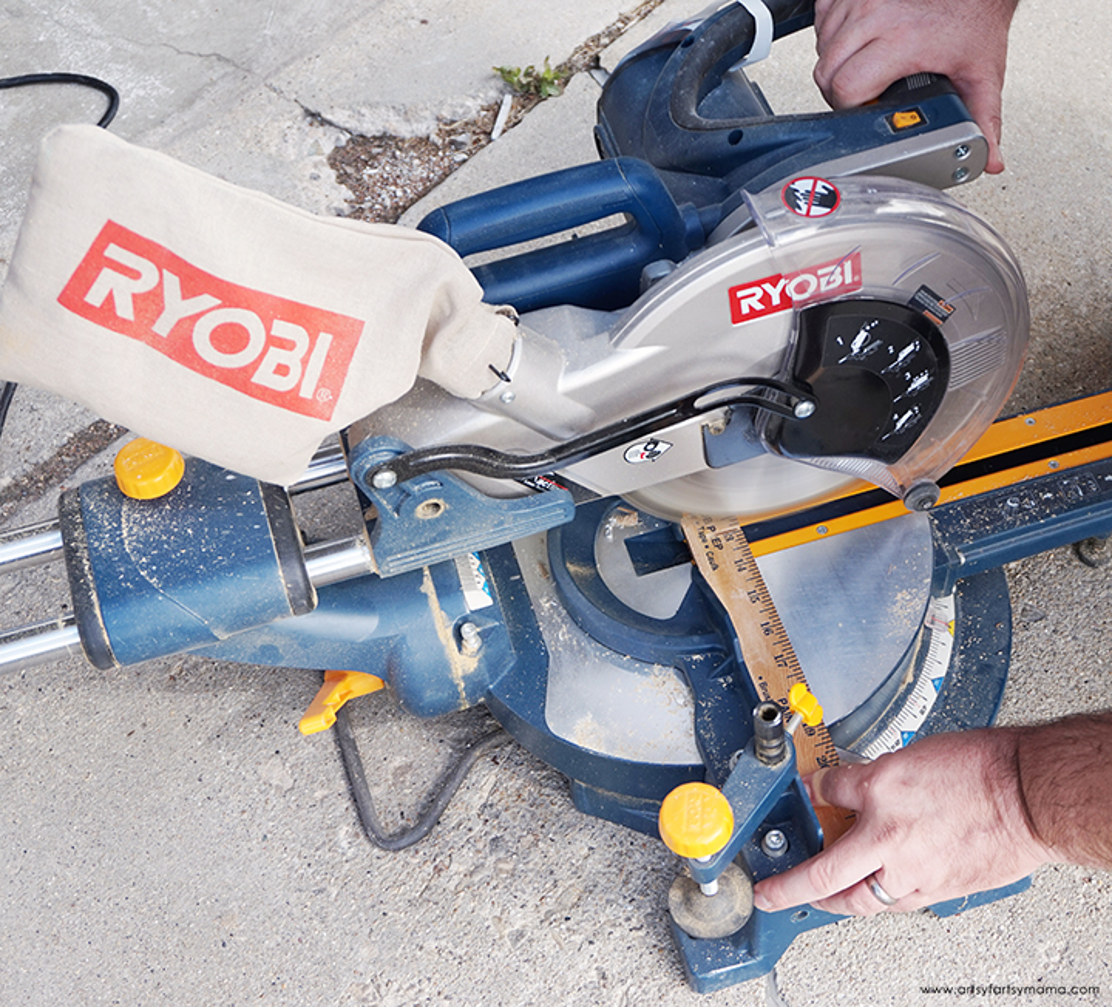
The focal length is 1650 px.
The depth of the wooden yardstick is 1110 millimeters.
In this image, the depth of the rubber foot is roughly 1047 millimeters.
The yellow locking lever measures 25 millimeters across.
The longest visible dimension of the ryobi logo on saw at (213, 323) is 153 millimeters.
